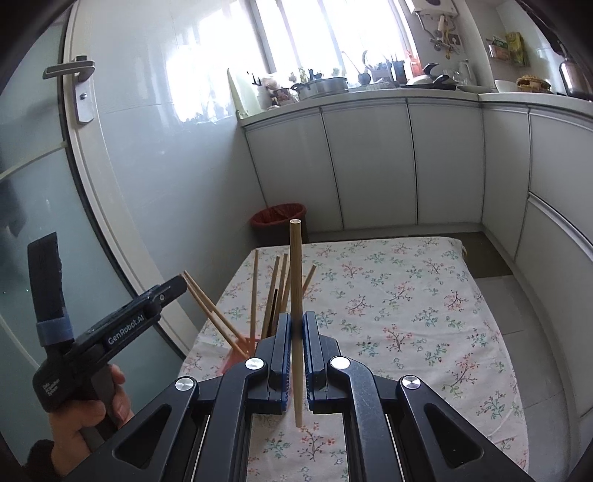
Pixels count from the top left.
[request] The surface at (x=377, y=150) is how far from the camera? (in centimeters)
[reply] approx. 91.6 centimeters
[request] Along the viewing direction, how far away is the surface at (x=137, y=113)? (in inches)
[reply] approx. 16.9 inches
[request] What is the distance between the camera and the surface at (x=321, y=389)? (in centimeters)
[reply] approx. 6.7 centimeters
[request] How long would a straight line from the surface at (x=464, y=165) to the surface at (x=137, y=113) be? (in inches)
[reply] approx. 52.3 inches
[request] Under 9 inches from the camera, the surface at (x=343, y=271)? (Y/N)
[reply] N
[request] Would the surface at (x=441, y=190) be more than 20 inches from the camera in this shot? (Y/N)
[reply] Y
